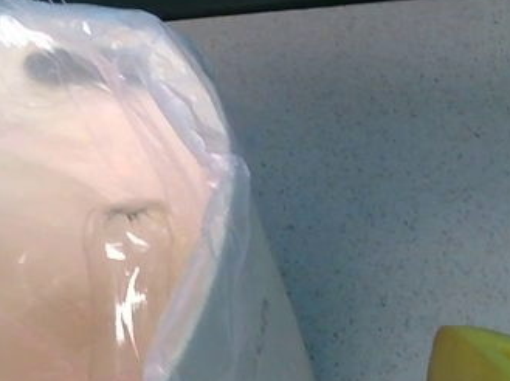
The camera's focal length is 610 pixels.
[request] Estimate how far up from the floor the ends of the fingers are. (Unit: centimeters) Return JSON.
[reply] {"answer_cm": 37.2}
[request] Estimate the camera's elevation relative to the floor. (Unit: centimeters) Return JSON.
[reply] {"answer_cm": 46.1}
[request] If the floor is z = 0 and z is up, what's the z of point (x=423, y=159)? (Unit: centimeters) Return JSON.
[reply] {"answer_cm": 0.0}
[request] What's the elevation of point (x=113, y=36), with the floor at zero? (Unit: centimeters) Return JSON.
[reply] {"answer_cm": 30.9}
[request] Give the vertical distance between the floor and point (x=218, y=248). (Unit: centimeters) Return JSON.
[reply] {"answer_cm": 30.5}
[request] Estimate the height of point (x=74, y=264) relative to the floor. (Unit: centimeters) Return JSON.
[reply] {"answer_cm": 12.3}
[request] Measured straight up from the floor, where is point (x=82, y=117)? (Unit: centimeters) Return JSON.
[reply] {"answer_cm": 24.2}
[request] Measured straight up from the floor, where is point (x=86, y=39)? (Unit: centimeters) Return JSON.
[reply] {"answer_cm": 30.2}
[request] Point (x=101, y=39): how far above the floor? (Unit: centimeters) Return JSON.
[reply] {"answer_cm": 30.5}
